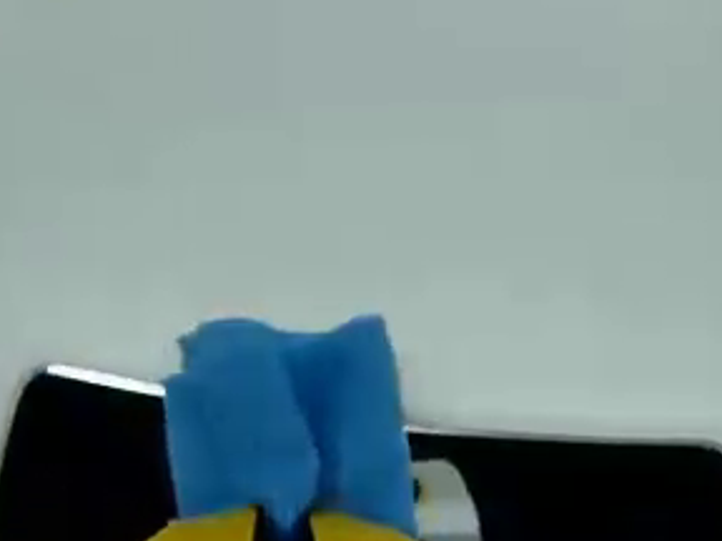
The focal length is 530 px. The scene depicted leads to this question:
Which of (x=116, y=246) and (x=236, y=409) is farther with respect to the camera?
(x=116, y=246)

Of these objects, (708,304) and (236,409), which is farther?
(708,304)

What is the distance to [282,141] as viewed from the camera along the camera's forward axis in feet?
0.599

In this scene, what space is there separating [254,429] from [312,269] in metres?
0.063

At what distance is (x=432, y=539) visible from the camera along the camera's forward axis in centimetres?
11.7

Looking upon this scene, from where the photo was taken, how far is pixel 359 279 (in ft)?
0.521

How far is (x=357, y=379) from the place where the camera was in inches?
4.63

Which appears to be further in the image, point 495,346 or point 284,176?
point 284,176

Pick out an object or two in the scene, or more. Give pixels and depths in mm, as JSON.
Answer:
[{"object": "blue cleaning cloth", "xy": [287, 414], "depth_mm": 112}, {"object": "white table", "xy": [429, 88], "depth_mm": 188}]

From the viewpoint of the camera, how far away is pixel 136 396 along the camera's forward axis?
0.471ft

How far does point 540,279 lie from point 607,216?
35mm

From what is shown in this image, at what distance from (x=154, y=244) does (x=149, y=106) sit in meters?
0.068

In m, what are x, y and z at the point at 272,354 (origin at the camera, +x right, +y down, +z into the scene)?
(-0.020, 0.020, 0.120)

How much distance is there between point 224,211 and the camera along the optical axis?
172 millimetres

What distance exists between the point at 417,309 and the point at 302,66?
4.31 inches

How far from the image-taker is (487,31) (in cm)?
20.0

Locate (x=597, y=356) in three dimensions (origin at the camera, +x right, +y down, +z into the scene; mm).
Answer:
(70, 25, 143)

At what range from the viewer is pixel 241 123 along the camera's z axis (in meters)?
0.188
